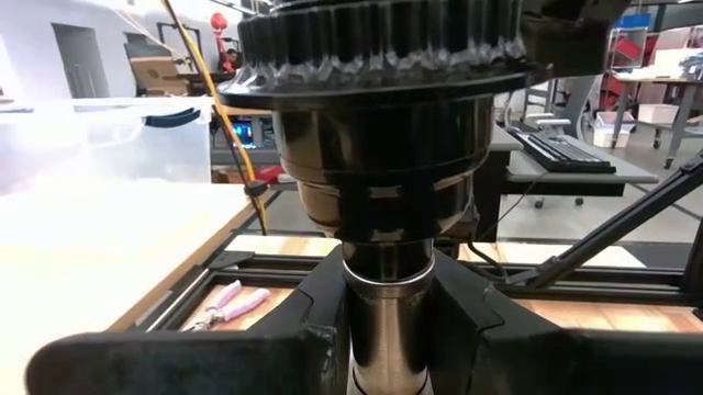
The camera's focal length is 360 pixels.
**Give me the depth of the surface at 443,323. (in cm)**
Its depth is about 7.4cm.

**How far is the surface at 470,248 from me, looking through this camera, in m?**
It's roughly 0.565m from the lens.

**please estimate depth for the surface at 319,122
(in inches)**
2.5in, roughly.

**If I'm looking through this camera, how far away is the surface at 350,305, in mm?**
Approximately 79mm.

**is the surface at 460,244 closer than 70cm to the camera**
yes

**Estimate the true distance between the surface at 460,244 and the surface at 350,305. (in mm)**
Estimated: 530mm.

